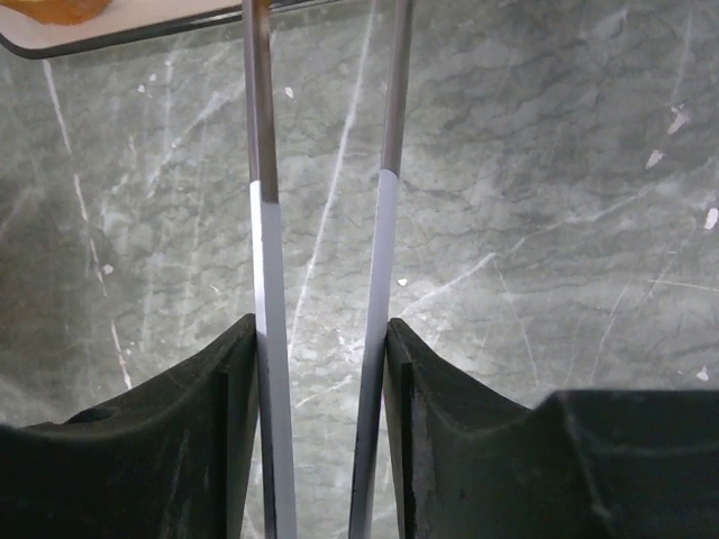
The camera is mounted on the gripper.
### Is the surface at (576, 112) nearer than 0.3 m to the camera or not?
yes

### Give the depth of the surface at (367, 102) relative to the camera. Tell me briefly.
The camera is 0.224 m from the surface at (367, 102).

### Estimate depth: the surface at (227, 134). Tell me briefly.
Roughly 0.255 m from the viewpoint.

### Verify: the surface at (490, 110) has smaller depth from the camera than the surface at (217, 326).
yes

### Range to the surface at (612, 74)? Tell me briefly.
0.188 m or so.

### camera to the surface at (640, 57) distance pls
Tell me briefly.
0.184 m or so.

